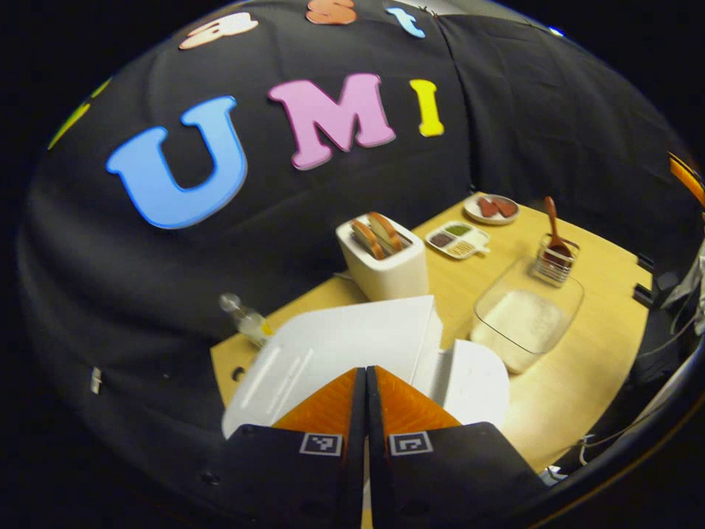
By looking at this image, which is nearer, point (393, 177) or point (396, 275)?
point (396, 275)

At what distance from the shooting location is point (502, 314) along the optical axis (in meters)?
0.38

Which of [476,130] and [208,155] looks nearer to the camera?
[208,155]

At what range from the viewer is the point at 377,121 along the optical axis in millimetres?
562

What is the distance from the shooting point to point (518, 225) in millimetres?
617

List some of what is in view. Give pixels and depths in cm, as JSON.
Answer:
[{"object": "rice container", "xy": [527, 317], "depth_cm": 35.2}]

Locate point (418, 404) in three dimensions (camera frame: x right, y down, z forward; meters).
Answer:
(0.028, 0.069, 0.083)

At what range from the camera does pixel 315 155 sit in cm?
53.9

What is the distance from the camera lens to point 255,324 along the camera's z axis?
411 millimetres

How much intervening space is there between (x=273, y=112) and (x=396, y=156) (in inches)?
16.23

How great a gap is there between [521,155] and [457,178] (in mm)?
384

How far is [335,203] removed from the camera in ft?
2.10

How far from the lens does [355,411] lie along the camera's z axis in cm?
7.9

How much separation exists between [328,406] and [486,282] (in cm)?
51.8

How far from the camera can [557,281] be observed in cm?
37.0

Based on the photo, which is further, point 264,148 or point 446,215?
point 446,215

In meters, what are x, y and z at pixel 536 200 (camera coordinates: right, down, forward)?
(0.930, -0.380, 0.885)

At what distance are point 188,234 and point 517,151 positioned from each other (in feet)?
4.29
